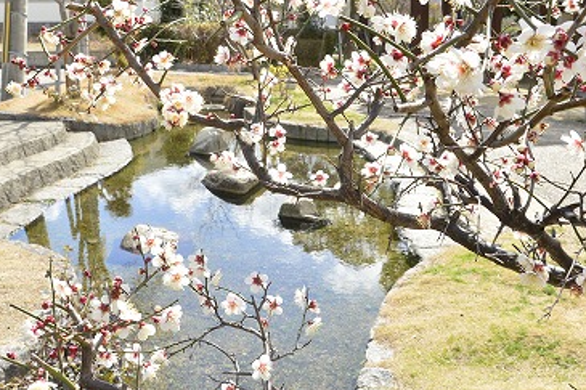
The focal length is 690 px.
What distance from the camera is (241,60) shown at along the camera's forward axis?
2425mm

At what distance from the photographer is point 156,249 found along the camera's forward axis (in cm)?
295

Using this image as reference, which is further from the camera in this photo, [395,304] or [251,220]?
[251,220]

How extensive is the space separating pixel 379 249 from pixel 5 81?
296 inches

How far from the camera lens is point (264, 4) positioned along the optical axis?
186 centimetres

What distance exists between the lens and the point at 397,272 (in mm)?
6247

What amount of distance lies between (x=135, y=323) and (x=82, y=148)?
23.6ft

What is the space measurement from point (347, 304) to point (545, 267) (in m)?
3.65

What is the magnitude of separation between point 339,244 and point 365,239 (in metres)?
0.30

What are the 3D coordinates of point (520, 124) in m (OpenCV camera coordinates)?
(0.51, -0.16, 1.52)

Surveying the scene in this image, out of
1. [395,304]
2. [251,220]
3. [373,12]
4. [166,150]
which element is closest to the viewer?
[373,12]

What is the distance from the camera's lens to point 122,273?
6.05 m

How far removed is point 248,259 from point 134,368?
3254 millimetres

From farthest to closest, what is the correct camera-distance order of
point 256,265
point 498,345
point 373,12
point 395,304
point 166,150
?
point 166,150
point 256,265
point 395,304
point 498,345
point 373,12

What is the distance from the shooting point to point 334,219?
772cm

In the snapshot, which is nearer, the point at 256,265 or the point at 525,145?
the point at 525,145

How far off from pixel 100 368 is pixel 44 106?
28.6 feet

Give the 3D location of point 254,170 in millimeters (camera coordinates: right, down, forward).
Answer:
(-118, -75, 2123)

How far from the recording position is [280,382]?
4.38 m

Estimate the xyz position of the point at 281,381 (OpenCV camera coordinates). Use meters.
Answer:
(-0.07, 1.16, 4.40)

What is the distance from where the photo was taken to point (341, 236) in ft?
23.5

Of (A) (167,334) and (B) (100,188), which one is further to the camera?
(B) (100,188)

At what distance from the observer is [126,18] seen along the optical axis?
8.16 ft
